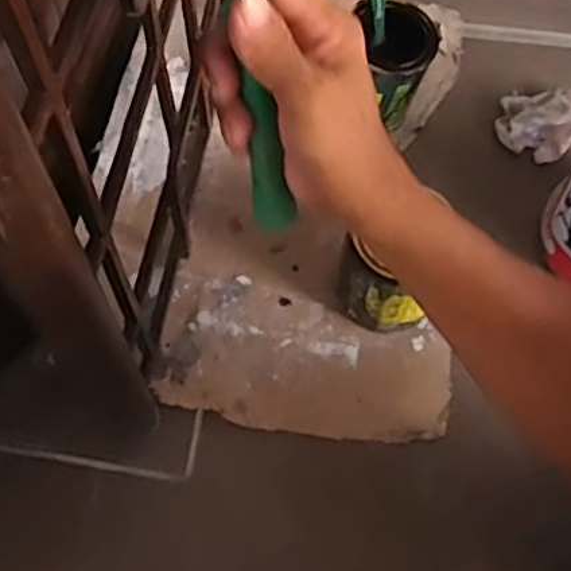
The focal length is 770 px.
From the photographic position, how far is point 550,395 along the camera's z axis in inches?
16.70

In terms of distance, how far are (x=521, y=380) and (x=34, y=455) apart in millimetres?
516

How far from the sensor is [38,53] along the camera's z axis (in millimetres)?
338

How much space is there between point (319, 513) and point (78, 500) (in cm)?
22.9

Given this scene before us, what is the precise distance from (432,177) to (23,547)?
22.19 inches

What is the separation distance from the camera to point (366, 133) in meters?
0.357

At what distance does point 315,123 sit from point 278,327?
49.4 cm

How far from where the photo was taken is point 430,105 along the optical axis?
94.5 centimetres

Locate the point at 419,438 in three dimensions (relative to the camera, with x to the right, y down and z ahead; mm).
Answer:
(128, 139, 789)

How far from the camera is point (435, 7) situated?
38.58 inches

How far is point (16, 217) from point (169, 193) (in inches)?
14.31

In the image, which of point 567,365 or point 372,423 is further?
point 372,423

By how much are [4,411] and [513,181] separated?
60.0 cm

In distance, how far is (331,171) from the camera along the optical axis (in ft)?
1.164

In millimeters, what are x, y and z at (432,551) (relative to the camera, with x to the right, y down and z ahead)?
(135, 234, 774)

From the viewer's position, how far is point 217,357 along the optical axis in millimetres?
796

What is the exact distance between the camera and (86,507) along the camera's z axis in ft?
2.570

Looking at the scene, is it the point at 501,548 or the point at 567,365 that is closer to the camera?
the point at 567,365

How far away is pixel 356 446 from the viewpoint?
79.8cm

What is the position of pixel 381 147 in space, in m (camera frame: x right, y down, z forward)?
(0.047, -0.069, 0.373)
